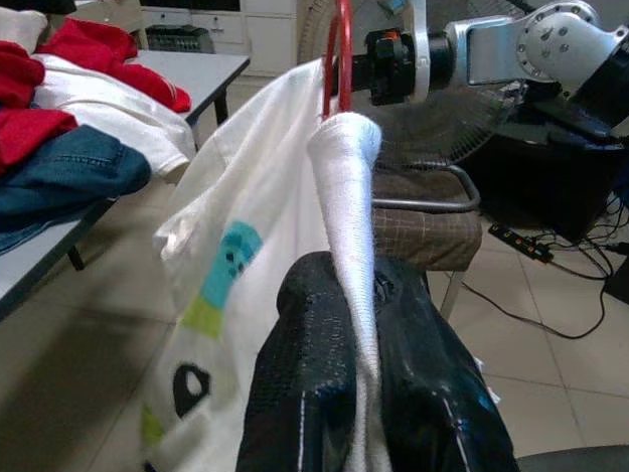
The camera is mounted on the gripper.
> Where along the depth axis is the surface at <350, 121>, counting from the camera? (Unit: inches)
The camera is 3.5 inches from the surface at <350, 121>.
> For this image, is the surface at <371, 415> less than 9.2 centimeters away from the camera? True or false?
true
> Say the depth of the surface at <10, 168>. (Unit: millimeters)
The depth is 389 millimeters.
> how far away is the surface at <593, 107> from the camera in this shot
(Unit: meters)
0.318 meters, roughly.
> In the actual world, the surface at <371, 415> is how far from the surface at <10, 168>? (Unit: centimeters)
Around 45.2 centimeters.
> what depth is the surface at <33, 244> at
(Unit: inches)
It's roughly 15.7 inches from the lens.
